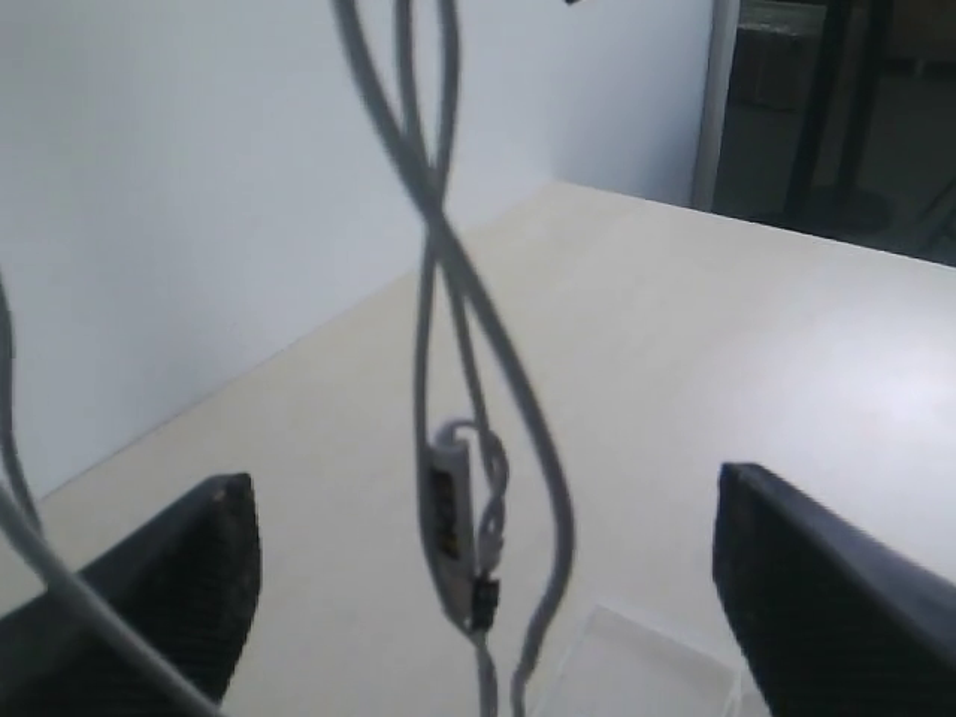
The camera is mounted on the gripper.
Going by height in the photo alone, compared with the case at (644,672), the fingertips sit higher.
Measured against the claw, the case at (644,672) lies right.
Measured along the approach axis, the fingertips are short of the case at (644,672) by 235 millimeters.
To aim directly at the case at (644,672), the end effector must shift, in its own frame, down.
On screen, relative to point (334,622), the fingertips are higher.
